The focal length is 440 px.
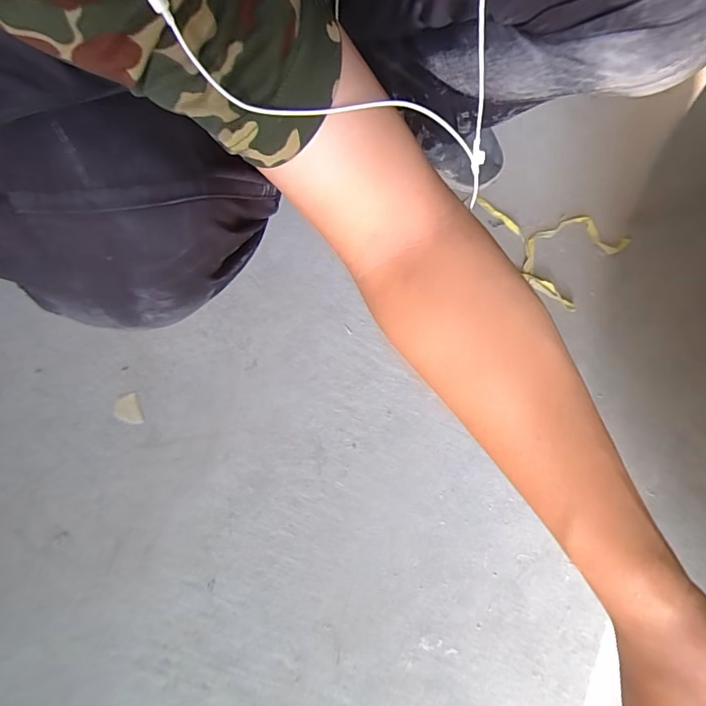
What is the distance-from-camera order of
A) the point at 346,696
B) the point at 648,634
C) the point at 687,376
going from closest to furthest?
the point at 648,634
the point at 346,696
the point at 687,376

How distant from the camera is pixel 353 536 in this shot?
1.643 feet

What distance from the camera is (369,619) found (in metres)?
0.48

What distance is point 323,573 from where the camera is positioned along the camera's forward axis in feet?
1.61

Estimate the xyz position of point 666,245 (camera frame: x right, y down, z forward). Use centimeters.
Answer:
(42.1, -14.4, 58.9)

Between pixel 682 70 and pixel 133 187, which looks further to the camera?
pixel 682 70

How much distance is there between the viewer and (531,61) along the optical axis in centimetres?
30.4

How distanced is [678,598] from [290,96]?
0.29 meters

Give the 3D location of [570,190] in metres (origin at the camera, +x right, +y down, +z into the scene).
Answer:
(0.300, -0.224, 0.604)

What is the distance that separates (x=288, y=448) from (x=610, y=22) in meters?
0.47

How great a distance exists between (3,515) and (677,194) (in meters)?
0.95

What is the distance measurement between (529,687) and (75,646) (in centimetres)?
48.9

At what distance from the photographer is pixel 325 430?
53.1 cm

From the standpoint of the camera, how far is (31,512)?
495 mm

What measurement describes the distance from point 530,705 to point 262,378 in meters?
0.46

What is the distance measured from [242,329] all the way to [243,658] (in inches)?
14.58

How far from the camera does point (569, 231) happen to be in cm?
58.9

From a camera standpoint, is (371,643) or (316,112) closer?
(316,112)

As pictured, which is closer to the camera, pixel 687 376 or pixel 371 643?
pixel 371 643

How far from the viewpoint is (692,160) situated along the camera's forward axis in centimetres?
62.6

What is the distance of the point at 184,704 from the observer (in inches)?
18.08

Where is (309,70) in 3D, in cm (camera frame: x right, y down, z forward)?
(-1.9, -12.5, 19.4)

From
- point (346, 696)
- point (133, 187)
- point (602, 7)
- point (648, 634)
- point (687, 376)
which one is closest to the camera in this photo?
point (133, 187)
